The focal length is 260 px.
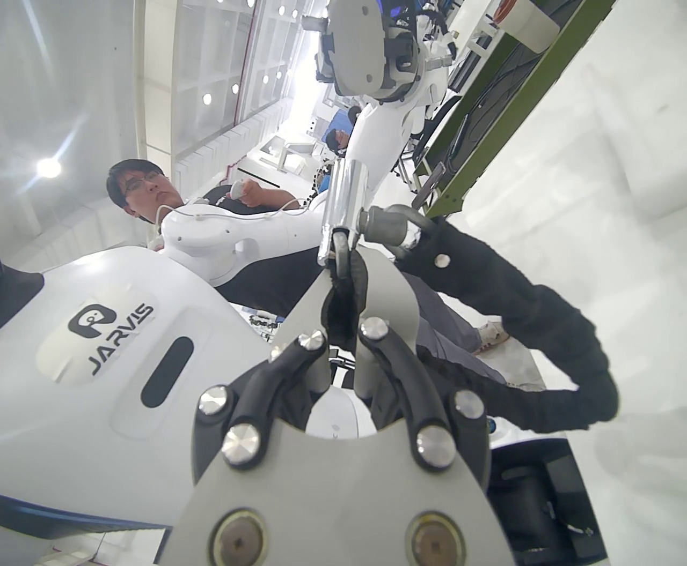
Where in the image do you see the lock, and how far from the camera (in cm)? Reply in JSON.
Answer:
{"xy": [343, 198], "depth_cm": 12.0}

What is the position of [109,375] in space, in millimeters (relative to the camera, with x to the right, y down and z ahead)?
(-191, 84, 198)

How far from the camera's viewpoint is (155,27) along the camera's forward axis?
3.313m

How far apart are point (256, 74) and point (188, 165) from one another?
107.16 inches

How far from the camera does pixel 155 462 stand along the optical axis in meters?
0.209

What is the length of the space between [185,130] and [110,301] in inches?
231.04

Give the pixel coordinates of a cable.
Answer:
(516, 322)

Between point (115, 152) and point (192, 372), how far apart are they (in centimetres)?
520.9

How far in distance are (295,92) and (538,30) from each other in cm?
710.5

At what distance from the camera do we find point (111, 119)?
3.472 m

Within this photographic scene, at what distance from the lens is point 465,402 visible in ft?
0.224

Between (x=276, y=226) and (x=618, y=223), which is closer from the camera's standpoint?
(x=618, y=223)

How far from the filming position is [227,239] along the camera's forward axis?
43.8 cm

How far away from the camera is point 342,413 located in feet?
1.231

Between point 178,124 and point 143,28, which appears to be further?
point 178,124

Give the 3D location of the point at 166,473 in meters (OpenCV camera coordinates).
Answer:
(-0.157, 0.178, 0.214)

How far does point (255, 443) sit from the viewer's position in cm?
5.6

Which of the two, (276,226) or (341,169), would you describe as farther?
(276,226)

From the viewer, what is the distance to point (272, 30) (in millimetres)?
5221
